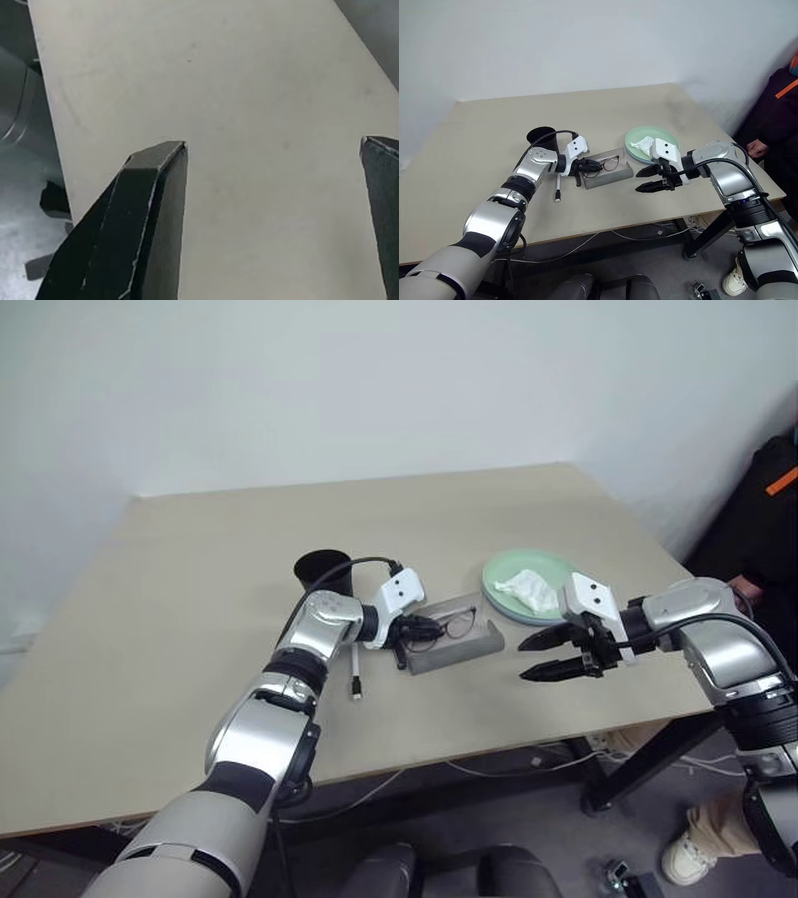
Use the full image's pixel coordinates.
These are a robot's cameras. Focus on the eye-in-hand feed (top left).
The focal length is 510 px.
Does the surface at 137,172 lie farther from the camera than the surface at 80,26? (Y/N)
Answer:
N.
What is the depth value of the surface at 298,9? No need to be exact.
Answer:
~210 millimeters.
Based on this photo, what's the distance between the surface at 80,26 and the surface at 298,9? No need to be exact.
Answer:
~95 millimeters.
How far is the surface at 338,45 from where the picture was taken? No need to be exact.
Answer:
~205 millimeters.
